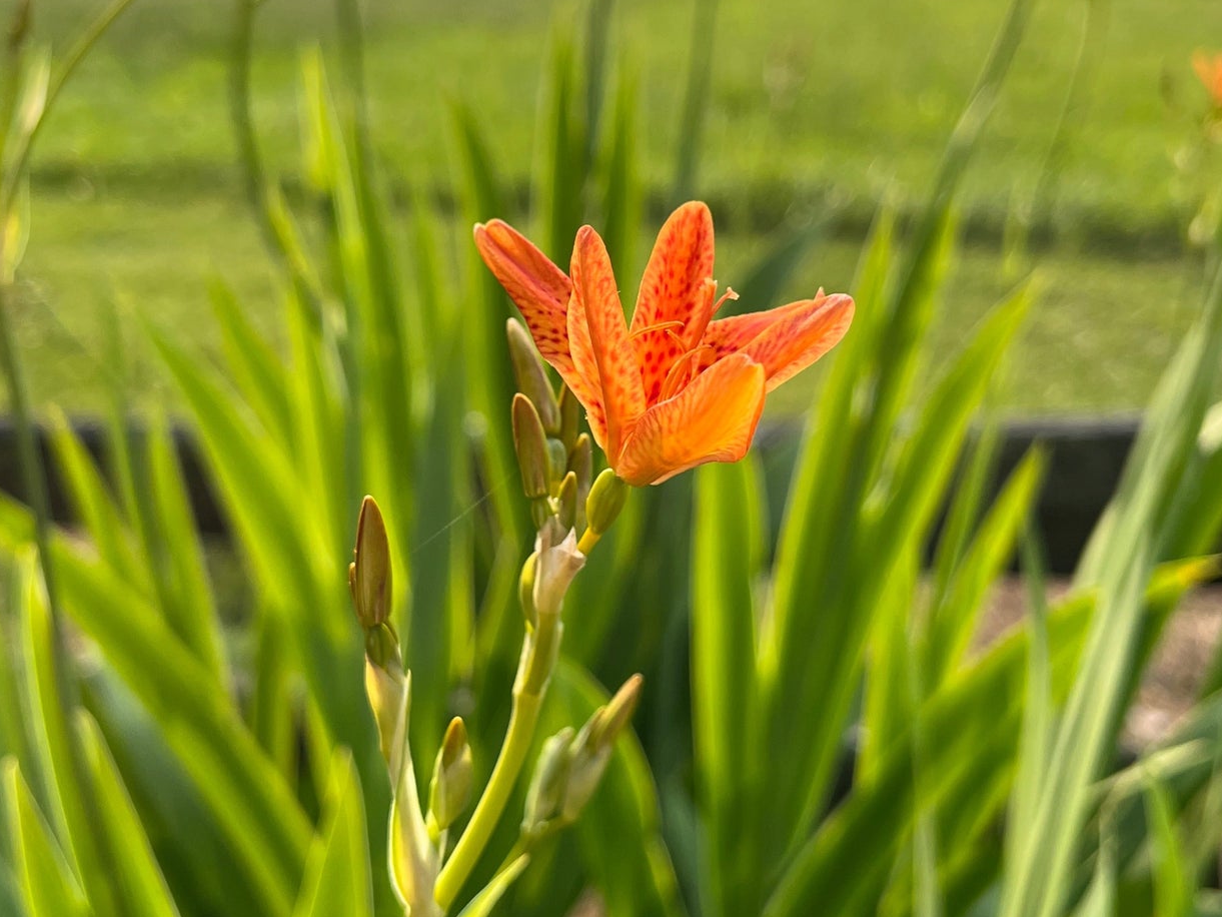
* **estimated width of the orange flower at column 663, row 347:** 43mm
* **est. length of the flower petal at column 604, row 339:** 30mm
